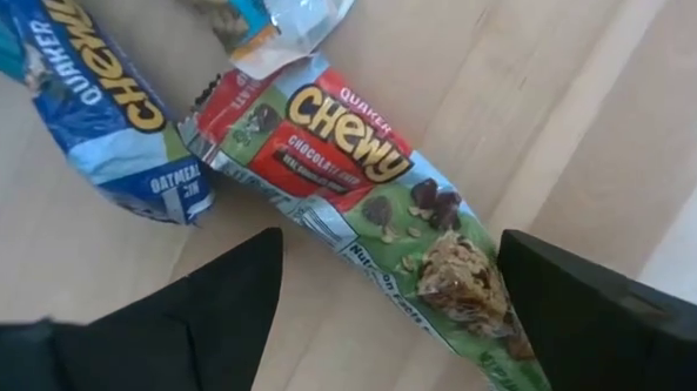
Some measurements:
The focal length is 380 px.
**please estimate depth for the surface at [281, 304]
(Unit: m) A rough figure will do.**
0.11 m

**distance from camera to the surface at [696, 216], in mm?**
123 mm

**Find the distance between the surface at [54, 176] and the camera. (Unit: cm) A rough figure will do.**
10 cm

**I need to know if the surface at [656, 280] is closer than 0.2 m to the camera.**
yes

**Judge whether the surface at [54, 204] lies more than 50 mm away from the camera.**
yes

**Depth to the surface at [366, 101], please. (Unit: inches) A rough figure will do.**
4 in

